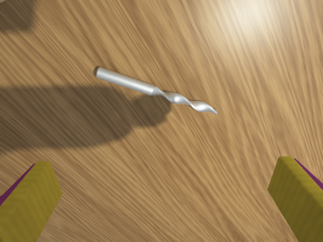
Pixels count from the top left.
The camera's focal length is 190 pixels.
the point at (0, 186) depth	24.3 centimetres.
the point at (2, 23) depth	15.1 centimetres.
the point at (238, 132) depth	19.9 centimetres.
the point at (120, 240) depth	29.9 centimetres.
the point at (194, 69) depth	16.7 centimetres.
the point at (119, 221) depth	27.4 centimetres.
